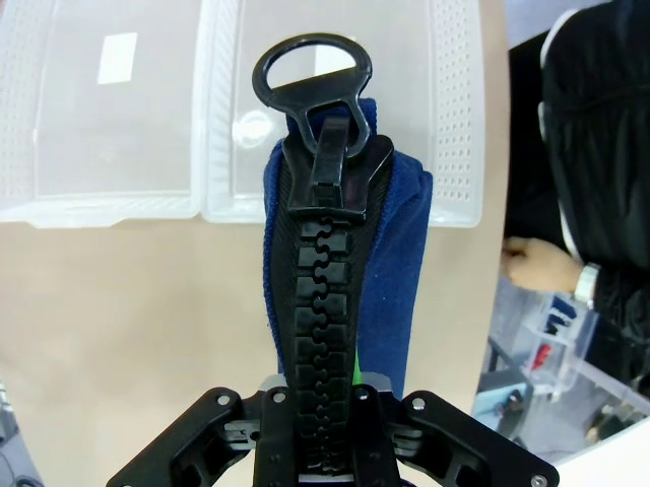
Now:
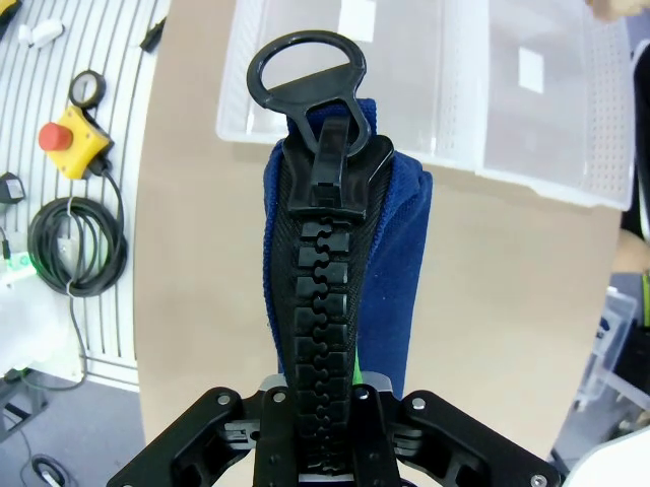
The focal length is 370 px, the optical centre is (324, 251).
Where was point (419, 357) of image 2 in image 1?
hidden
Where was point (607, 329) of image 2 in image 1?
[574, 316]
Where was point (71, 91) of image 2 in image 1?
out of view
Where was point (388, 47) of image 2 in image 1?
[149, 74]
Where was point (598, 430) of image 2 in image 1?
[580, 416]
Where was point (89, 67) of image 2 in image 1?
out of view
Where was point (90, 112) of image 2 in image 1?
out of view
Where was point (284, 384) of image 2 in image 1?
on the gripper
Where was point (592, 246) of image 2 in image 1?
[456, 263]
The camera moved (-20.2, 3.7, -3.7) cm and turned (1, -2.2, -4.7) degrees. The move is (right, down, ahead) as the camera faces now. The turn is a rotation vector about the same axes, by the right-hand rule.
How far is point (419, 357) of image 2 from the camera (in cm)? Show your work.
In image 1: hidden, so can't triangulate
Estimated depth ≈ 39.5 cm
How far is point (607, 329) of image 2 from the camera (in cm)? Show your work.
In image 1: (574, 316)
Lens distortion: too large to triangulate
Estimated depth ≈ 135.6 cm
